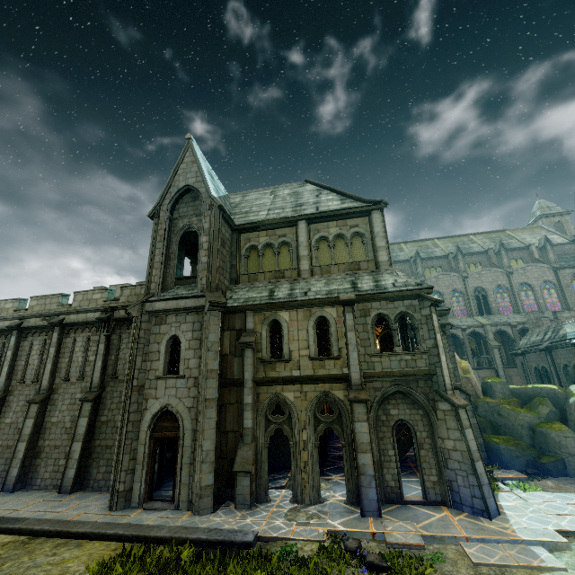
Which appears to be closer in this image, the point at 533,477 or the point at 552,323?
the point at 533,477

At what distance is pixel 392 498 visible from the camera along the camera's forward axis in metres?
11.3

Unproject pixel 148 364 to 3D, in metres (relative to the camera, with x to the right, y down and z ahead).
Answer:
(-6.67, 3.69, 13.81)

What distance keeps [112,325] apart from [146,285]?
442 cm

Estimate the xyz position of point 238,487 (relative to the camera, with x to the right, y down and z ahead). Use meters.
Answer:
(-1.97, 8.06, 11.59)

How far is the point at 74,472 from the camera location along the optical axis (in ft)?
46.6

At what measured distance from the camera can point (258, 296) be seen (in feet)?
49.5

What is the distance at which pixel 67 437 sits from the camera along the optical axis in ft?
51.2

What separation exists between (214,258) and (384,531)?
1295cm

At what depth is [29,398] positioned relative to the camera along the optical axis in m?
17.0

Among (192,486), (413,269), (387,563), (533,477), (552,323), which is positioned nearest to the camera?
(387,563)

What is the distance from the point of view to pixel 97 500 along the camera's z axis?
12.9 meters

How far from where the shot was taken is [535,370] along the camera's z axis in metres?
25.8

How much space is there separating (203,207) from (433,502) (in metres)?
17.1

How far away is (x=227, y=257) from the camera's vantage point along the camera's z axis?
16766 mm

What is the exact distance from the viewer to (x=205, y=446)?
11820mm

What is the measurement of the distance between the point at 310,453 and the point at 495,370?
115 ft

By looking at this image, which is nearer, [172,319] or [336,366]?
[336,366]

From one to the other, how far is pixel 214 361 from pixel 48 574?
7.48m

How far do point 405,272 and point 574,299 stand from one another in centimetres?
2201

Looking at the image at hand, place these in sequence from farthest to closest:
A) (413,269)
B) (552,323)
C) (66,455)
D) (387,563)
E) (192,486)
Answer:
(413,269), (552,323), (66,455), (192,486), (387,563)

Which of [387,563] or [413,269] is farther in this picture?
[413,269]

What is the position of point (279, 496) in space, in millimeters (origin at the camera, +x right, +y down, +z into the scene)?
(-332, 9093, 12516)
